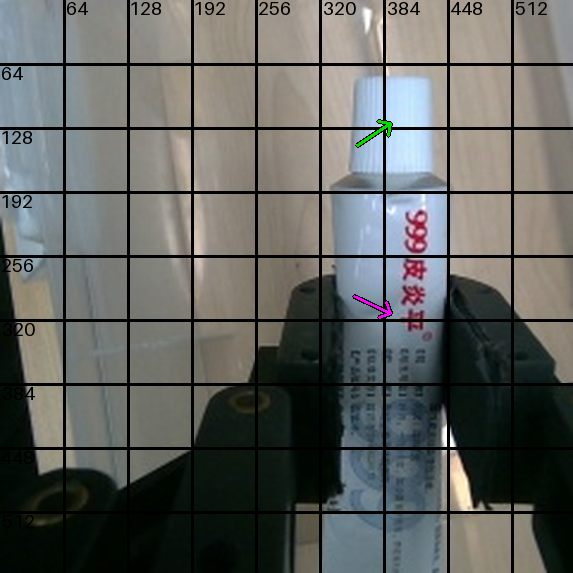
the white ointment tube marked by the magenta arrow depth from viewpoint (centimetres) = 9.1
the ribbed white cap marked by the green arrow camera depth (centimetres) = 8.9
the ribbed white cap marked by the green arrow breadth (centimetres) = 1.4
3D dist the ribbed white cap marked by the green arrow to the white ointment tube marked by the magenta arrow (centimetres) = 3.3
